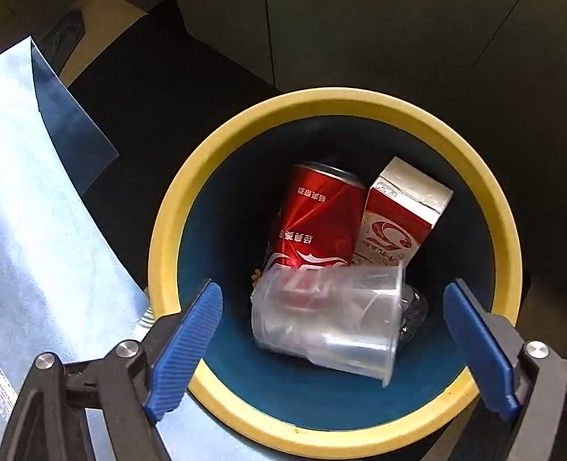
The can at (316,224) or the yellow-rimmed bin at (168,218): which one is nearer the camera? the yellow-rimmed bin
The point at (202,83) or the point at (359,249): which one is nearer the camera? the point at (359,249)
The point at (453,170) or the point at (326,166): which one is nearer the camera? the point at (453,170)
The point at (303,271) or the point at (197,104): which one is nearer the camera? the point at (303,271)
I need the actual distance from the point at (359,249) to the yellow-rimmed bin at (168,218), not the on-screen one. Give it in cm. 18.3 cm
